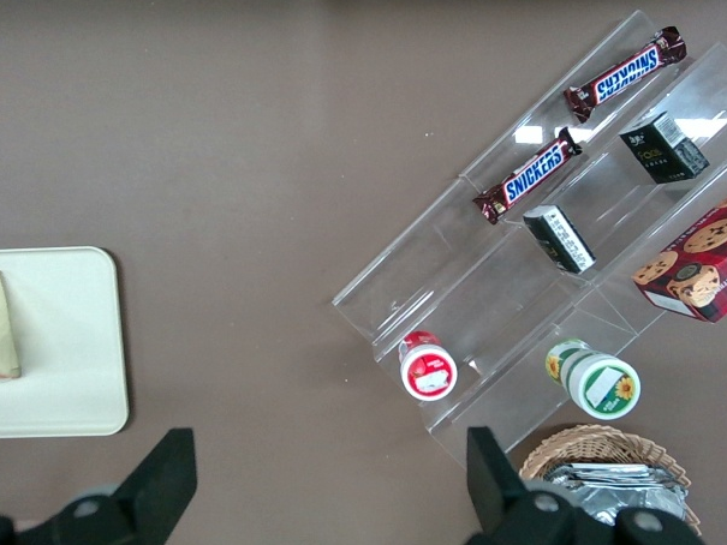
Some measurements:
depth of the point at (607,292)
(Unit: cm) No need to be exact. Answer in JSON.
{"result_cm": 51}
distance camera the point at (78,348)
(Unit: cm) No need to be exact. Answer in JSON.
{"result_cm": 64}
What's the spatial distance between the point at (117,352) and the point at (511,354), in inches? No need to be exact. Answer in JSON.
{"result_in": 20}
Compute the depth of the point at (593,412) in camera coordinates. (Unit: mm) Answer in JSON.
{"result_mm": 387}
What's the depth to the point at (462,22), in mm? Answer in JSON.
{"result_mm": 583}
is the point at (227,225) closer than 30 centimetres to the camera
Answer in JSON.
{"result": false}
